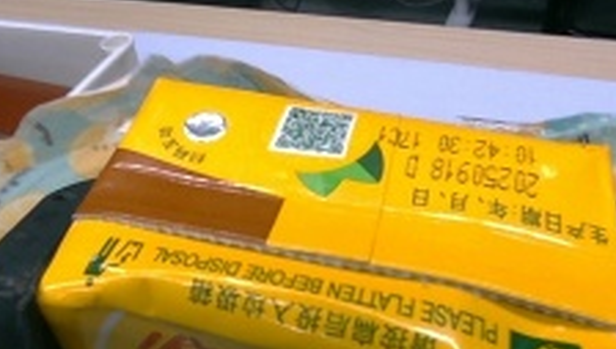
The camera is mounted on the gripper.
Input: Distance, the carton located at [339, 289] to point [548, 265]? [cm] Digits only.
Output: 2.4
Input: How far away from the viewer does point [116, 182] sit? [cm] Digits only.
Output: 7.5
Input: When you look at this photo, can you tell me which of the two, point [441, 15] or the carton located at [339, 289], is positioned farther away from the camera that took it?
Output: point [441, 15]
Input: camera to point [598, 199] distance pls
[cm] Digits only.
Output: 7.6
Input: What is the distance between point [598, 199] and point [433, 133], measured point to point? [cm] Digits only.
Output: 2.2
Input: Please tell me the depth of point [433, 133] as seen from the camera. [cm] Digits only.
Output: 8.2
Input: What's the z-distance of point [248, 207] from the camera? [cm] Digits only.
Output: 7.2
Input: what's the real distance point [248, 207] to point [441, 15]
[cm] Digits only.
Output: 183.8
